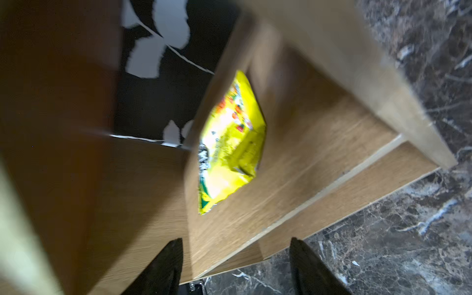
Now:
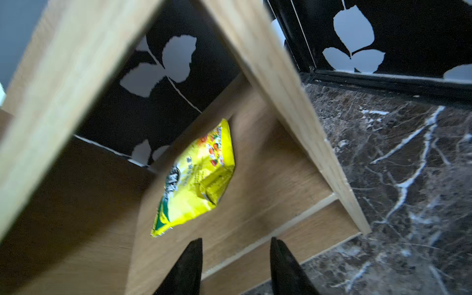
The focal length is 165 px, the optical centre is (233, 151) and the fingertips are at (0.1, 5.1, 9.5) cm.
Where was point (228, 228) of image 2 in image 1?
[263, 196]
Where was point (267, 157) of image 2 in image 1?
[297, 106]
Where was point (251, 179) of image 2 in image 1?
[282, 138]
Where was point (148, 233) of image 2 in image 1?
[196, 208]
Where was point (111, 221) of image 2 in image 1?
[163, 201]
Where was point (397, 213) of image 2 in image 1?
out of view
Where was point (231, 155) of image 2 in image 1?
[258, 113]
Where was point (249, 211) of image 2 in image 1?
[283, 175]
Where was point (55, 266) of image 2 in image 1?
[132, 244]
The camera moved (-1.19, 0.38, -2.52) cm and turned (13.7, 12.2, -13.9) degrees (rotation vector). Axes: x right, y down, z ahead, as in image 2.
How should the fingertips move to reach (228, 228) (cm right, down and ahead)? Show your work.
In image 1: (263, 196)
Lens distortion: small, but non-square pixels can throw off triangulation
Depth ~ 17.0 cm
Right of the camera ~ -0.6 cm
Down from the camera ~ 7.4 cm
Offset = (right, down, depth) - fingertips = (-0.6, 7.4, 17.0) - (0.1, 5.1, 9.5) = (-0.7, 2.3, 7.5) cm
If I closed now, would that point be between the fingertips? no
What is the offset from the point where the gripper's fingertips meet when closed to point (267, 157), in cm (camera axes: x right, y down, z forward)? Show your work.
In image 1: (297, 106)
Lens distortion: small
Corrected for the turn = (297, 106) rotated by (-13.7, -12.2, 13.9) degrees = (262, 159)
Shift in x = 262 - 267 = -5 px, too small to triangulate
Depth ~ 17.8 cm
Right of the camera = (x - centre x) * depth / focal length = (267 - 233) * 17.8 / 165 = 3.7 cm
Down from the camera = (y - centre y) * depth / focal length = (157 - 151) * 17.8 / 165 = 0.6 cm
Offset = (right, down, depth) - fingertips = (3.7, 0.6, 17.8) - (0.1, 5.1, 9.5) = (3.6, -4.5, 8.3) cm
If I closed now, would that point be between the fingertips? no
